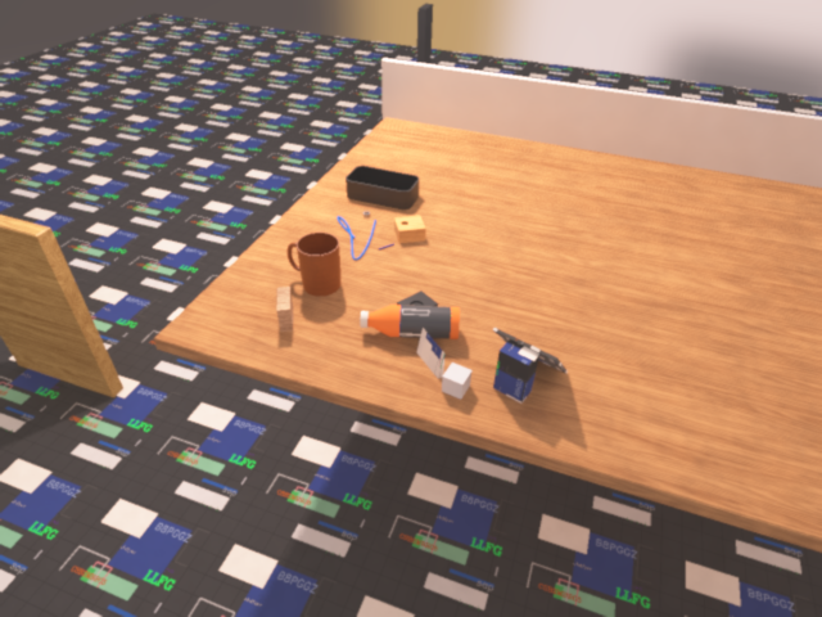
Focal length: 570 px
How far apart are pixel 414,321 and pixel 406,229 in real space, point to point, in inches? 13.0
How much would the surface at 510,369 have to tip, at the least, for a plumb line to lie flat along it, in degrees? 0
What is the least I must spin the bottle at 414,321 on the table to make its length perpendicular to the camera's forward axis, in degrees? 2
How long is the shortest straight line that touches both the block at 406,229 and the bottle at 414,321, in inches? 10.6
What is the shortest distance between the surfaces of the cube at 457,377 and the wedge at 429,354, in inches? 0.5
